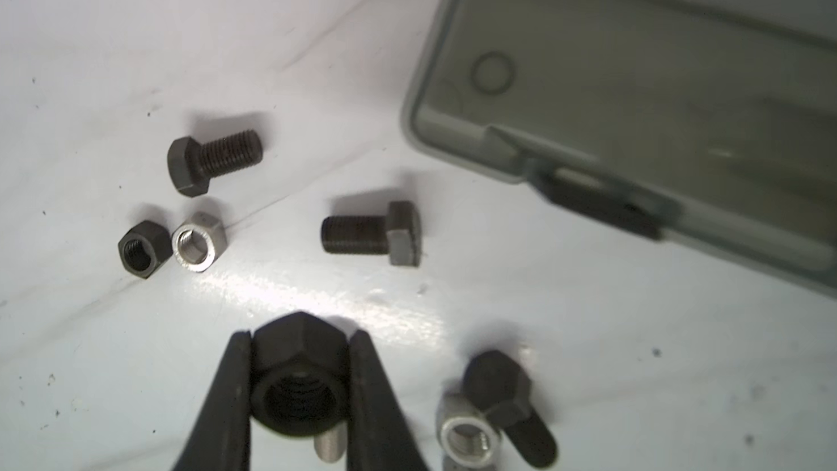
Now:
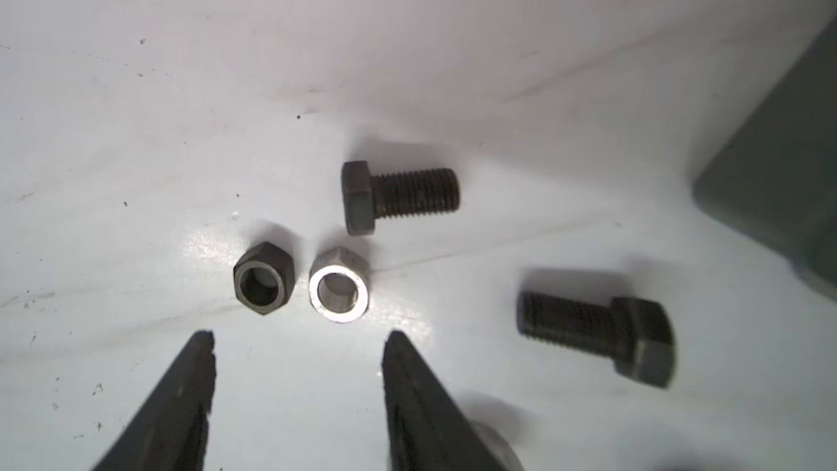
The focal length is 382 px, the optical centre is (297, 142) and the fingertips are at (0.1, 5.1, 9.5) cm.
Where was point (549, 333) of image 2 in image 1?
[340, 245]
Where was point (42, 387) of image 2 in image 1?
[10, 388]
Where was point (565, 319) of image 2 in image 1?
[348, 231]
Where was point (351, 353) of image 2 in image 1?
[226, 300]
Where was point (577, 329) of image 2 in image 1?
[355, 236]
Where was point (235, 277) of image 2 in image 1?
[120, 251]
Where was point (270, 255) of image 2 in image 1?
[143, 228]
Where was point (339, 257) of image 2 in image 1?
[190, 218]
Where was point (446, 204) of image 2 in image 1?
[246, 157]
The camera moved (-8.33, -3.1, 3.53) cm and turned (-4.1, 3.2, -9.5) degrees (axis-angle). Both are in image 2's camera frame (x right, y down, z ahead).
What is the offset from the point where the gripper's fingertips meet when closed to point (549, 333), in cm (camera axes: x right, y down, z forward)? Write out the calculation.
Same point in image 1: (340, 245)
Lens distortion: small
Corrected for the turn = (340, 245) rotated by (4.1, -3.2, 9.5) degrees = (303, 220)
Shift in x = 303 - 549 = -246 px
Pixels from centre = 303 - 297 = 6 px
Depth = (focal length · move right - pixels from centre · move ahead) / shift = (382 · (-8.33) - 6 · 3.53) / (-246) = (-3182.06 - 21.18) / (-246) = -3203.24 / (-246) = 13.0 cm
Right of the camera ≈ 8.6 cm
Down from the camera ≈ 6.1 cm
Offset = (right, down, depth) - fingertips = (8.6, 6.1, 13.0) - (0.1, 5.1, 9.5) = (8.5, 1.0, 3.5) cm
Between the fingers? no
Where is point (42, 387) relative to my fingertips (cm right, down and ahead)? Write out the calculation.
Same point in image 1: (10, 388)
Lens distortion: small
Corrected for the turn = (10, 388) rotated by (4.1, -3.2, 9.5) degrees = (-48, 310)
Shift in x = -48 - 42 = -90 px
Pixels from centre = -48 - 297 = -345 px
Depth = (focal length · move right - pixels from centre · move ahead) / shift = (382 · (-8.33) - (-345) · 3.53) / (-90) = (-3182.06 - (-1217.85)) / (-90) = -1964.21 / (-90) = 21.8 cm
Right of the camera ≈ -14.6 cm
Down from the camera ≈ 13.1 cm
Offset = (right, down, depth) - fingertips = (-14.6, 13.1, 21.8) - (0.1, 5.1, 9.5) = (-14.7, 8.0, 12.3) cm
Between the fingers? no
